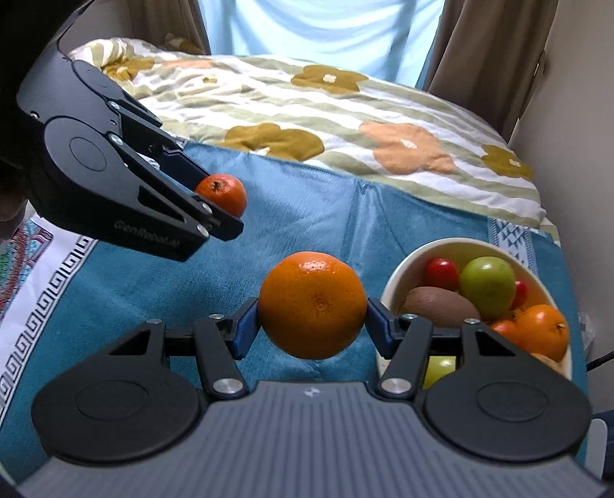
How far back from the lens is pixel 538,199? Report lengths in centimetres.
Measured from the camera, pixel 538,199 is 63.0 cm away.
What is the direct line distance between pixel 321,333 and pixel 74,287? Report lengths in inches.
The actual distance between pixel 321,333 and pixel 74,287 is close to 8.8 in.
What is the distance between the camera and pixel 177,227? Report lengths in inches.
From the lens, pixel 177,227 is about 4.0 in away.
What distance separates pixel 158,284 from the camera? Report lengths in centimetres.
Looking through the camera, pixel 158,284 is about 20.6 cm away.
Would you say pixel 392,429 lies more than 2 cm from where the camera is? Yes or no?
Yes
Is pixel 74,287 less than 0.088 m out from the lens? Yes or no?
No
